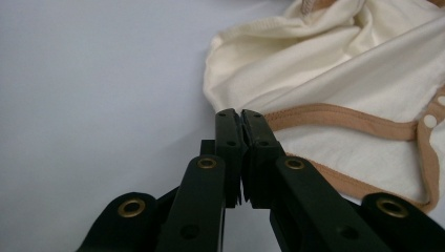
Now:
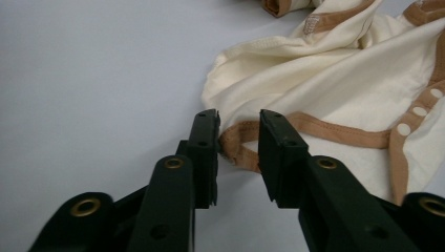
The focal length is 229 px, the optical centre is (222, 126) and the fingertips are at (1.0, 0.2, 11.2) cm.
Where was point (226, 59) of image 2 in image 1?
[222, 42]
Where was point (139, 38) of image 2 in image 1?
[126, 23]
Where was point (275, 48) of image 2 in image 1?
[275, 30]
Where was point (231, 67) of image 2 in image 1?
[229, 51]
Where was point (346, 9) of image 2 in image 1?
out of view
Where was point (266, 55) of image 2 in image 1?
[264, 37]
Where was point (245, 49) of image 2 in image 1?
[243, 31]
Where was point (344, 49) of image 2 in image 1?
[342, 28]
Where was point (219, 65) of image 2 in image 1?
[216, 49]
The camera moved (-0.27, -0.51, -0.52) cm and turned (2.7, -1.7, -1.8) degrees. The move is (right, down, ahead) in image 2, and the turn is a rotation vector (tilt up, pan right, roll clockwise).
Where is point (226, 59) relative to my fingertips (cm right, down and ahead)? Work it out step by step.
In image 1: (222, 42)
Lens distortion: small
Without the rotation = (222, 42) rotated by (-2.7, 1.7, 1.8) degrees = (231, 54)
Shift in x = 231 − 226 = 5 px, too small to triangulate
Depth by eye ≈ 16.2 cm
Right of the camera = (x − centre x) × depth / focal length = (226 − 222) × 16.2 / 229 = 0.3 cm
Down from the camera = (y − centre y) × depth / focal length = (59 − 126) × 16.2 / 229 = -4.7 cm
Offset = (right, down, depth) − fingertips = (0.3, -4.7, 16.2) − (1.0, 0.2, 11.2) = (-0.7, -4.9, 5.0) cm
Would closing now pinch that exact spot? no
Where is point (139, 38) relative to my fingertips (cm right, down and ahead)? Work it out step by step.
In image 1: (126, 23)
Lens distortion: small
Without the rotation = (126, 23) rotated by (-2.7, 1.7, 1.8) degrees = (139, 34)
Shift in y = 34 − 38 = -4 px, too small to triangulate
Depth by eye ≈ 18.4 cm
Right of the camera = (x − centre x) × depth / focal length = (139 − 222) × 18.4 / 229 = -6.7 cm
Down from the camera = (y − centre y) × depth / focal length = (38 − 126) × 18.4 / 229 = -7.1 cm
Offset = (right, down, depth) − fingertips = (-6.7, -7.1, 18.4) − (1.0, 0.2, 11.2) = (-7.7, -7.3, 7.2) cm
Would closing now pinch that exact spot? no
